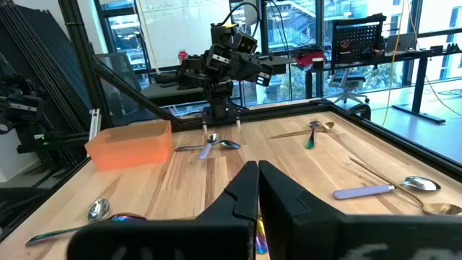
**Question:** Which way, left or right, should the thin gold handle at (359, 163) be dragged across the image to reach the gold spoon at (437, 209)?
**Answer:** Right.

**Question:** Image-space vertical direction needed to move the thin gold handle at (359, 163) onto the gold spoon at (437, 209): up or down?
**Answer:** Down.

